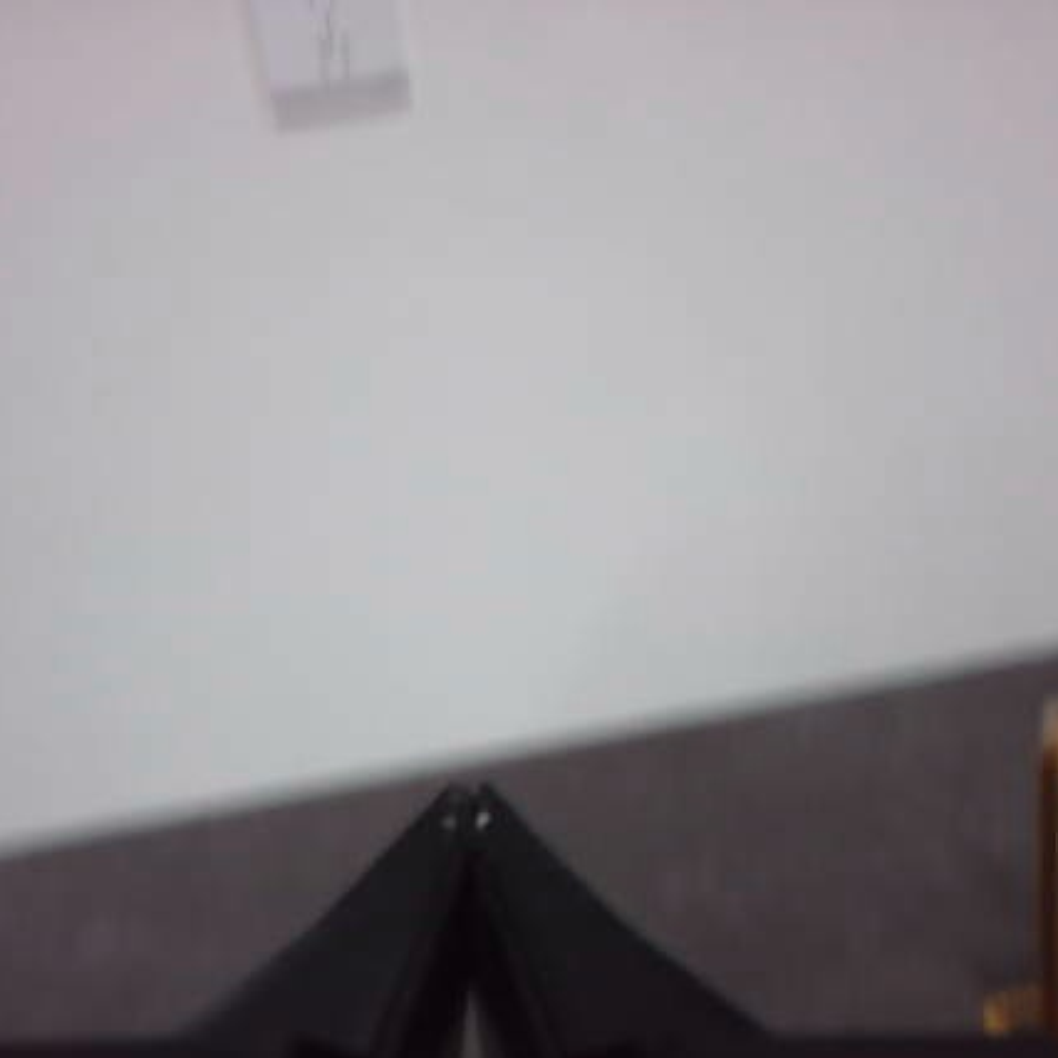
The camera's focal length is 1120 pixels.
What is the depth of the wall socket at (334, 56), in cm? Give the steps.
True size ≈ 8.9 cm
Edge pixels: (255, 67), (402, 47)
Size in the image = sqrt((402 - 255)^2 + (67 - 47)^2) = 148 px
Depth = focal length * true size / size in the image = 1120 * 8.9 / 148 = 67.4 cm
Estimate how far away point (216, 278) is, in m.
0.707
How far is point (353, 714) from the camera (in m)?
0.805
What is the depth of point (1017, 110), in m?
0.709
